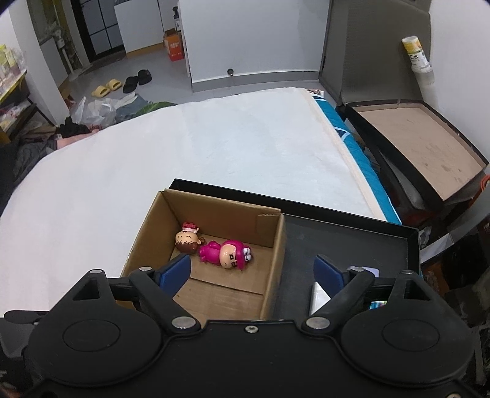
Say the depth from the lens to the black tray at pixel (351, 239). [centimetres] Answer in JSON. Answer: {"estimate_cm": 29.8}
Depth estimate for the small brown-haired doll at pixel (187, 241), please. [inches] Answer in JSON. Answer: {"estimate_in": 10.5}
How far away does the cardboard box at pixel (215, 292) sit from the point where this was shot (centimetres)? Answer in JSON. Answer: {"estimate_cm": 26.1}
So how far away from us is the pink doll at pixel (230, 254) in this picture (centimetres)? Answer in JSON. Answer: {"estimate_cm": 25.5}
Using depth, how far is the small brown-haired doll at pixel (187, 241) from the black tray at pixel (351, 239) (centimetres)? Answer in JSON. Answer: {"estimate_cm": 22.1}
